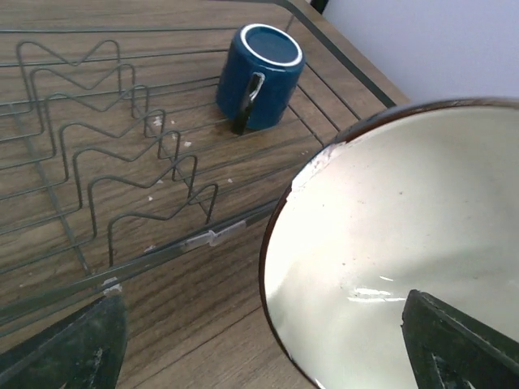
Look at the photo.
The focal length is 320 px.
**Set the gripper width for the dark blue cup: how wide is it?**
Roughly 8.3 centimetres.

**Give the true size of the dark blue cup along its longest axis.**
I'd guess 12.7 centimetres.

**depth of the dark blue cup**
It's 32.3 centimetres away.

**Say the depth of the dish rack.**
Maybe 31.6 centimetres.

